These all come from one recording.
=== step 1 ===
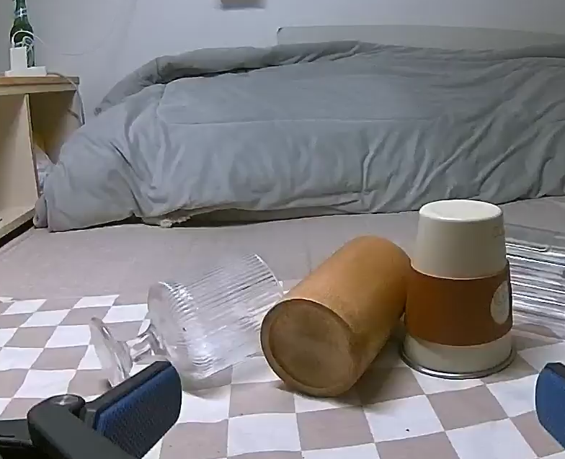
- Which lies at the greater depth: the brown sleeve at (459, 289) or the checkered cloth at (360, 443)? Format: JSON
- {"result": "brown sleeve"}
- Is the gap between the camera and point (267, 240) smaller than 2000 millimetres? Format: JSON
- {"result": true}
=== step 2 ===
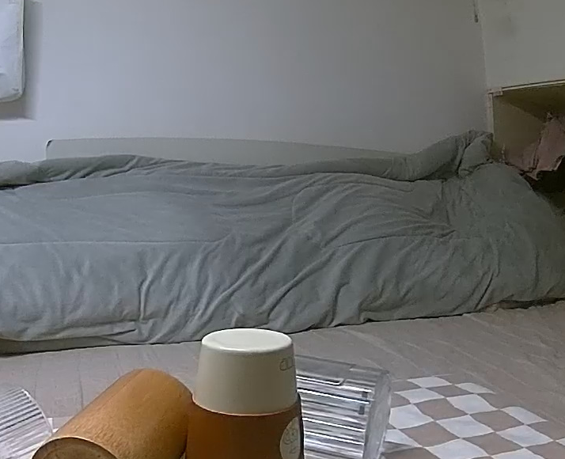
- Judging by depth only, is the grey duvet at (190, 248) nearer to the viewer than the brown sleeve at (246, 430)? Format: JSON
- {"result": false}
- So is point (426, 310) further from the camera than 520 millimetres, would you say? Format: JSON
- {"result": true}
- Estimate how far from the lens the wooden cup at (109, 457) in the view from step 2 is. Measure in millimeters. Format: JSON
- {"result_mm": 268}
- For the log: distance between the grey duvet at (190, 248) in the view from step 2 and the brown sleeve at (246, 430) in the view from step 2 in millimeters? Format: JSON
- {"result_mm": 820}
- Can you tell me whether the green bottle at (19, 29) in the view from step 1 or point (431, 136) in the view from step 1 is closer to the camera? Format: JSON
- {"result": "point (431, 136) in the view from step 1"}
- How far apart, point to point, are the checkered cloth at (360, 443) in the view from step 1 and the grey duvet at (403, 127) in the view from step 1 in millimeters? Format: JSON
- {"result_mm": 893}
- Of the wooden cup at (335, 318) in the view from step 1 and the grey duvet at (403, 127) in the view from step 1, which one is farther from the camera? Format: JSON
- {"result": "grey duvet"}
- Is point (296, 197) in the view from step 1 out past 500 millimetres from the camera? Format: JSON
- {"result": true}
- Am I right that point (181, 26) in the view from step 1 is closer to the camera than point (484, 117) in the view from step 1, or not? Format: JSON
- {"result": false}
